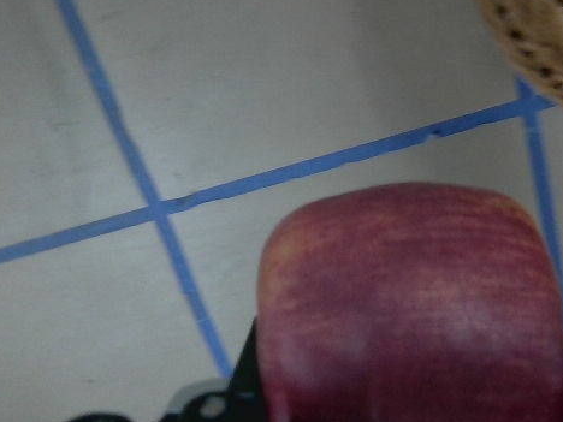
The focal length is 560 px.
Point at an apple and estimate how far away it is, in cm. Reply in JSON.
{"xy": [412, 310], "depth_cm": 12.8}
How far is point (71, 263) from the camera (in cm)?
35.7
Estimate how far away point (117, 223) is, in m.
0.349
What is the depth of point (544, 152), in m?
0.345
